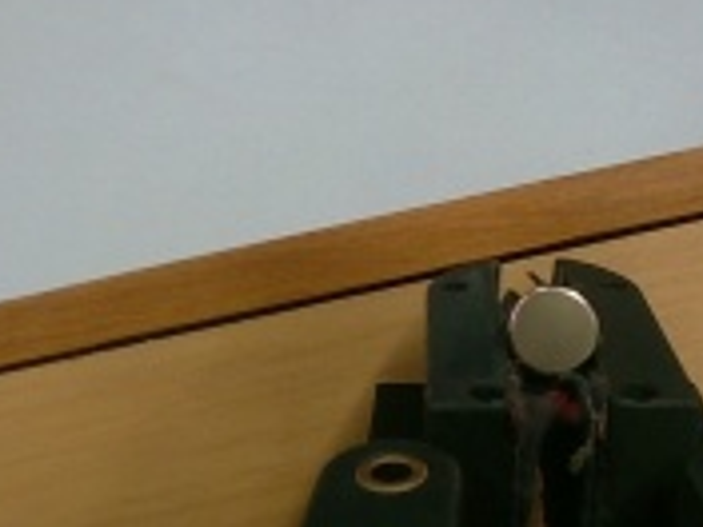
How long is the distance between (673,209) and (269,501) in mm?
64

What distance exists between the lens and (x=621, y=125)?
282 mm

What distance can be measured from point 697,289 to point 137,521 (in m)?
0.076

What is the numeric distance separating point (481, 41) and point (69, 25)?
160mm

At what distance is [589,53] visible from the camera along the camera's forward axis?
0.308 metres

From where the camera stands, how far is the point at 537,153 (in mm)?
278

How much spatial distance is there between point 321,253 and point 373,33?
0.763 feet

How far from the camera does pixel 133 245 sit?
0.273 meters

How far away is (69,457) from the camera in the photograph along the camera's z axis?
0.107m

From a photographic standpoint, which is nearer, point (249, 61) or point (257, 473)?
point (257, 473)

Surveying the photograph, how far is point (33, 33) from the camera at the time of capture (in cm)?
35.2

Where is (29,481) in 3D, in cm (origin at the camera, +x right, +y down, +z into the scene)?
(-3.8, 2.6, 10.7)

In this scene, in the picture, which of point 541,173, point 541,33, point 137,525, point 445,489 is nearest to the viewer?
point 445,489

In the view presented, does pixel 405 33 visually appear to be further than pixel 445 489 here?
Yes

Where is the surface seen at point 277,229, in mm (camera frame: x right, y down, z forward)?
(-22, -10, 270)

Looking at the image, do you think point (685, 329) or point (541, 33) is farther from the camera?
point (541, 33)

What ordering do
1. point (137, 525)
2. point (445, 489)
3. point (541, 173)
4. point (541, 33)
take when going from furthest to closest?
point (541, 33)
point (541, 173)
point (137, 525)
point (445, 489)

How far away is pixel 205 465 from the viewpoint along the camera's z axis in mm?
106

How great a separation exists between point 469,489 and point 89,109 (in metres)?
0.273

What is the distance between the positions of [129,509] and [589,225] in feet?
0.221

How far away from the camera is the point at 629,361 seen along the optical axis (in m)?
0.081

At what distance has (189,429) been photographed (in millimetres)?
107

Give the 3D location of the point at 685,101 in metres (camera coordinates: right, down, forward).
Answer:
(0.113, -0.055, 0.286)
